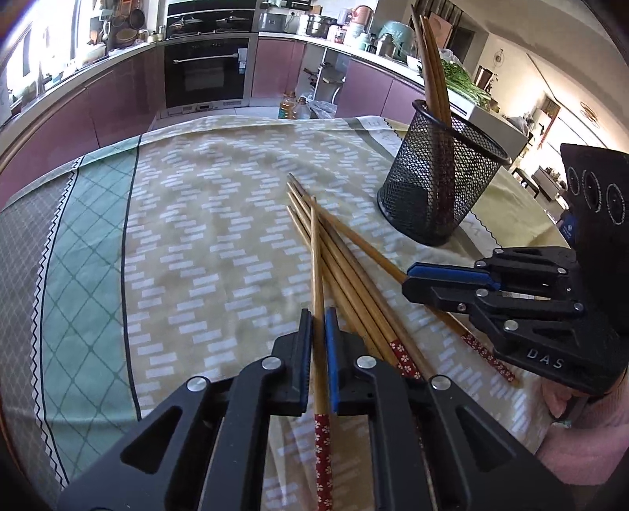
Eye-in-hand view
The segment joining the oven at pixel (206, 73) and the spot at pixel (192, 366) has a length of two hundred thirty-four centimetres.
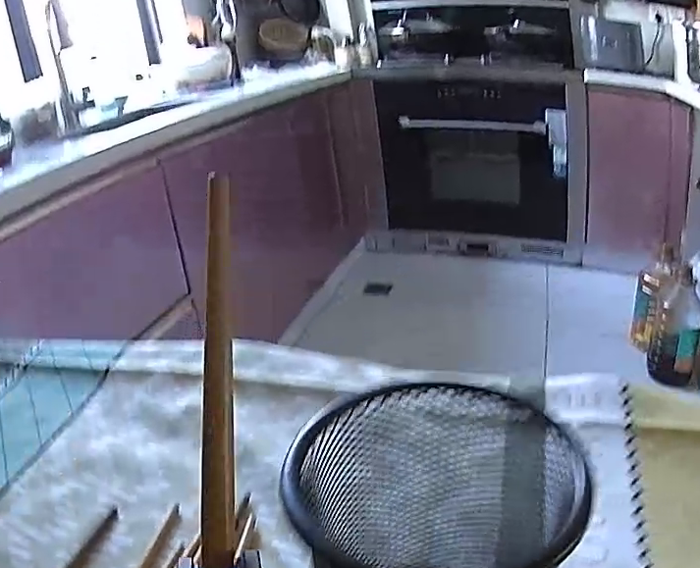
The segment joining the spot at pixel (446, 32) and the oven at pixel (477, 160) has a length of fifty-five centimetres.
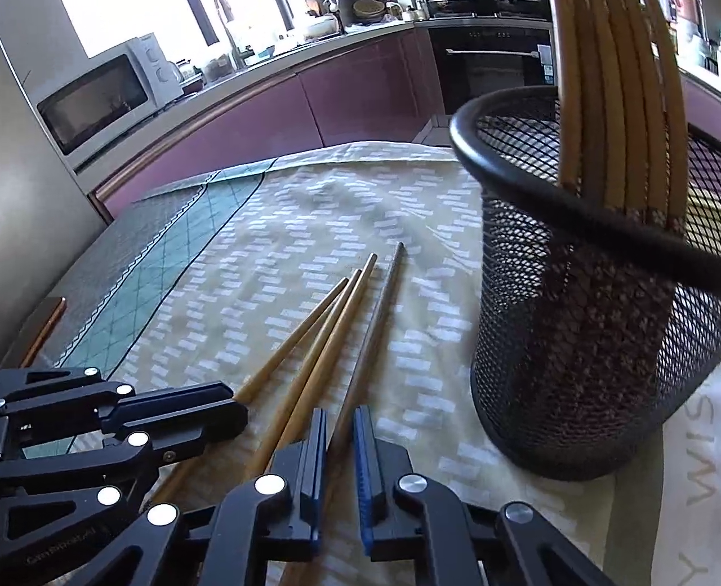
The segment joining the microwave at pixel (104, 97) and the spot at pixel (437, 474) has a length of ninety-five centimetres.
